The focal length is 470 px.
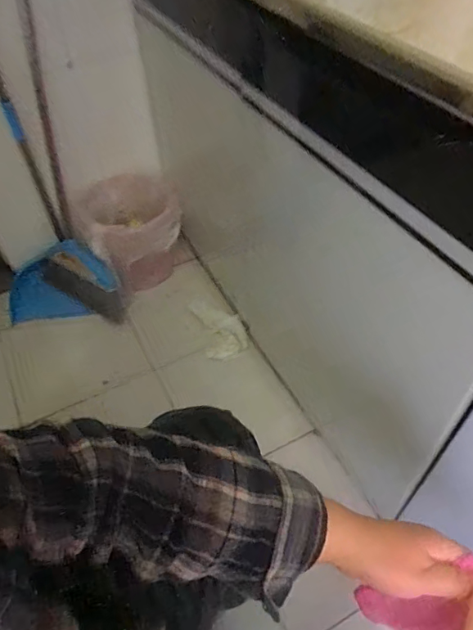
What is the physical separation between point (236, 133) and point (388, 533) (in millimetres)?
890

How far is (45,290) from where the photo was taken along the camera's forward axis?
1.245 metres

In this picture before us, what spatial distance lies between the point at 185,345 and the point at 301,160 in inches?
20.67

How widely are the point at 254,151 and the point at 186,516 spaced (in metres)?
0.917

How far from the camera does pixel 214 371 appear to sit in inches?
43.51

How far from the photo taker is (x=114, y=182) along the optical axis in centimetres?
117.7

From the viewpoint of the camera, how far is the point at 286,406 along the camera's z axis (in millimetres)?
1030

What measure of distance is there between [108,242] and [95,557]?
2.878 ft

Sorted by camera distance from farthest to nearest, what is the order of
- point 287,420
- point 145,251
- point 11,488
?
point 145,251, point 287,420, point 11,488

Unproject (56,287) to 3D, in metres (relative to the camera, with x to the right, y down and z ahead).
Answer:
(-0.471, -0.072, 1.243)

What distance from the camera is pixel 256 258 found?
129.8 cm

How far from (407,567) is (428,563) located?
0.018 meters

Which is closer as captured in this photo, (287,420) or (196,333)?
(287,420)

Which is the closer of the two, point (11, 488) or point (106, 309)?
point (11, 488)

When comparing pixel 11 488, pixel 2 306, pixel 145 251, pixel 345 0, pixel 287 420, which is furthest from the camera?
pixel 2 306

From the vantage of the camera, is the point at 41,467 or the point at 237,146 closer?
the point at 41,467

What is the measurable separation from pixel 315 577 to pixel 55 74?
3.754ft

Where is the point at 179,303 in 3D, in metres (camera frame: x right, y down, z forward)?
(-0.147, -0.029, 1.229)

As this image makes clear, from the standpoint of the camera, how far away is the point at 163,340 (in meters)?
1.207

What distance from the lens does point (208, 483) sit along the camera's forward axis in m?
0.373

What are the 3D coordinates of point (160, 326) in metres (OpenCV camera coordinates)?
(-0.193, 0.028, 1.208)

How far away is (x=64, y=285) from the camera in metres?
1.243

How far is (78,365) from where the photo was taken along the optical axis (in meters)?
1.251
